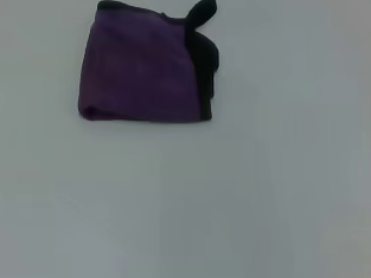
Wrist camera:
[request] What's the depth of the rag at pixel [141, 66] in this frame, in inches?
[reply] Around 24in.
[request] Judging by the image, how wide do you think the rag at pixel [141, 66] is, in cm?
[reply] Around 12cm.
